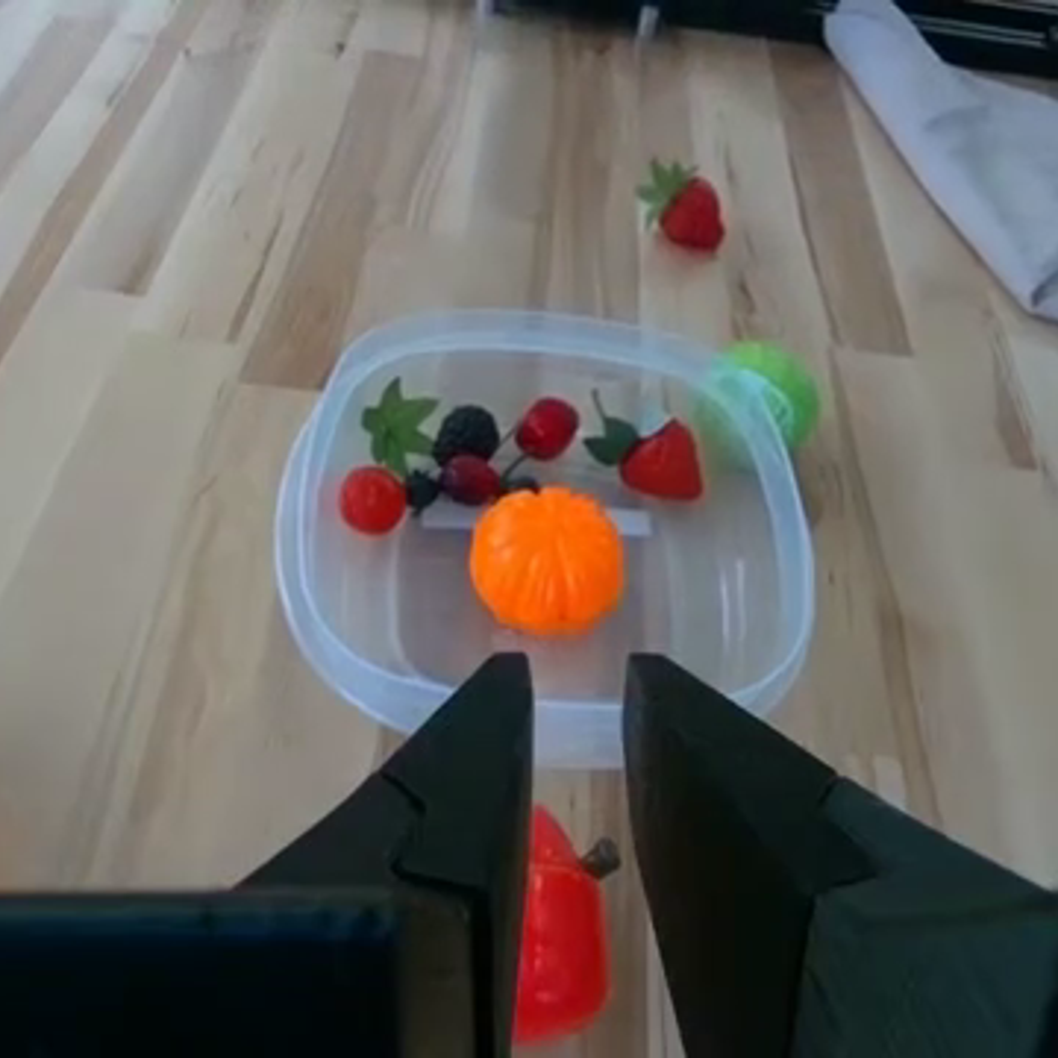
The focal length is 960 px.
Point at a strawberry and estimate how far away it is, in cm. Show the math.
Position in the image: (680, 201)
Endpoints: (650, 182), (721, 235)
Apparent span = √((721 - 650)² + (235 - 182)²) = 89 px
Actual span ≈ 4.5 cm
Depth = focal length · actual span / apparent span = 960 · 4.5 / 89 = 48.5 cm
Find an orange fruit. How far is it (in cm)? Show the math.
Position in the image: (548, 545)
Endpoints: (471, 561), (621, 561)
Apparent span = 621 - 471 = 150 px
Actual span ≈ 5.0 cm
Depth = focal length · actual span / apparent span = 960 · 5.0 / 150 = 32.0 cm
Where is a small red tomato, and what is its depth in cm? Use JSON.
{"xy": [371, 498], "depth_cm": 34.3}
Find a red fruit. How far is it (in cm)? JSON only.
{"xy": [471, 480], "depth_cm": 35.4}
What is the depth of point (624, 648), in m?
0.33
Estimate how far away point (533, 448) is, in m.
0.36
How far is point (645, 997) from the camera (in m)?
0.27
